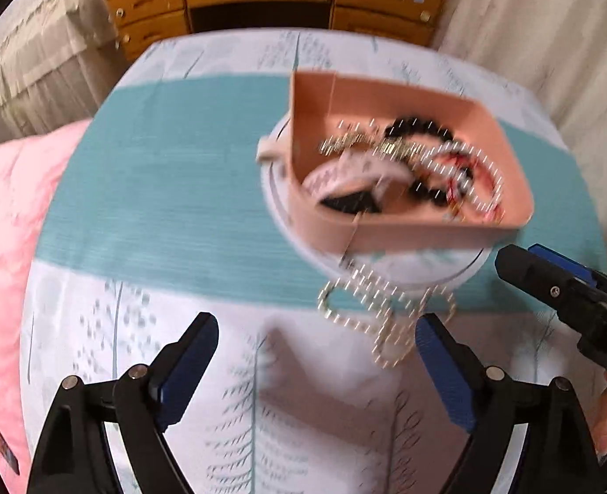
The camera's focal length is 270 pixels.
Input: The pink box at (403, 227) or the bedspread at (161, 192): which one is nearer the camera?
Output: the pink box
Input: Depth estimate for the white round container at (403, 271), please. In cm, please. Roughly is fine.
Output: 17cm
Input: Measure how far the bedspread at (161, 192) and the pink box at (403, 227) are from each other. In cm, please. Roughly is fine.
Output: 17cm
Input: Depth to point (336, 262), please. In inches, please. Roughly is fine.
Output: 7in
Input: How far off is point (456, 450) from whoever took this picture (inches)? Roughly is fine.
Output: 5in
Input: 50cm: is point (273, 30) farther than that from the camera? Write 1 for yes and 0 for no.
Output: 0
